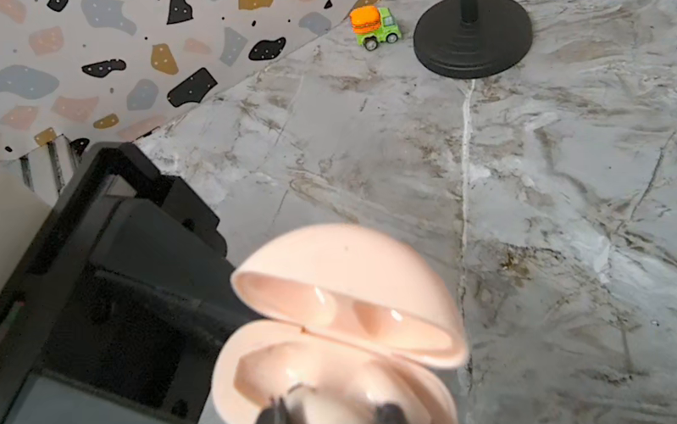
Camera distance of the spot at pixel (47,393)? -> Estimated at 13.3 cm.
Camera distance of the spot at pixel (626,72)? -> Estimated at 48.6 cm.
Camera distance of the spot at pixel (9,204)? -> Estimated at 14.5 cm.
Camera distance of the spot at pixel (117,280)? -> Estimated at 14.4 cm.
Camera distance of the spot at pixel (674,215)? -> Estimated at 40.2 cm.
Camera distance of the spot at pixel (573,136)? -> Estimated at 46.1 cm.
